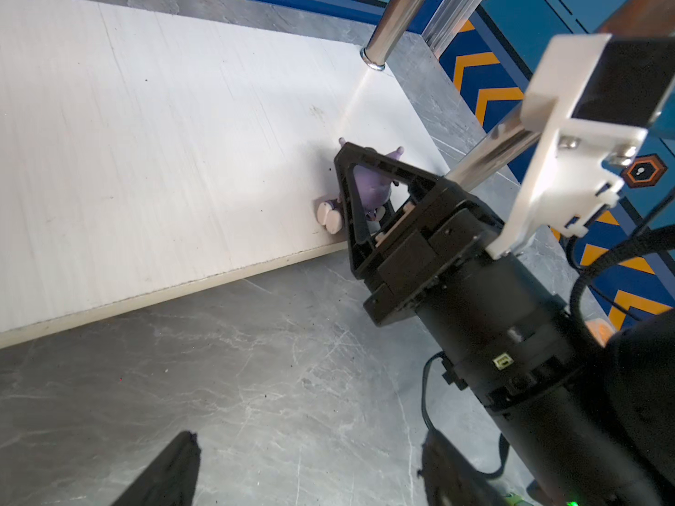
**Question:** Is the purple figurine right of the gripper or left of it?
**Answer:** Right.

**Question:** To point directly at the purple figurine, which way does the arm need to shift in the wrist camera view, upward or downward?
**Answer:** Up.

**Question:** What's the range from the camera to the purple figurine, in centimetres?
**Answer:** 21.8 cm.

